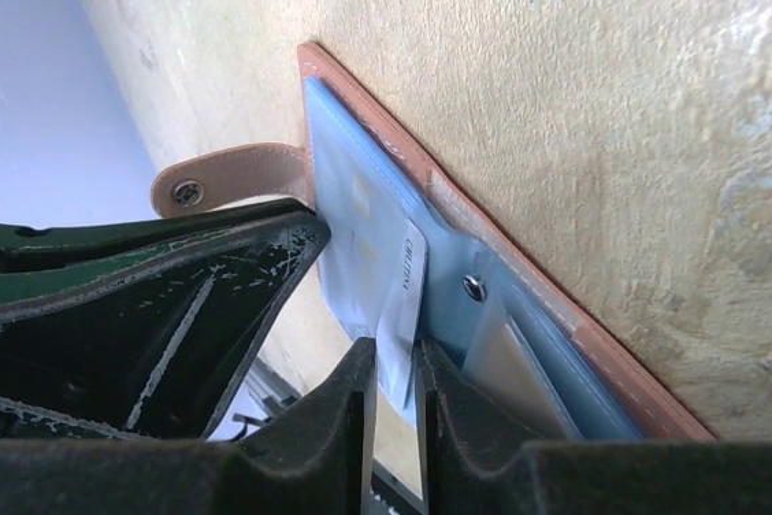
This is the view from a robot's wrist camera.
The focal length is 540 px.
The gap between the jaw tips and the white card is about 1 cm.
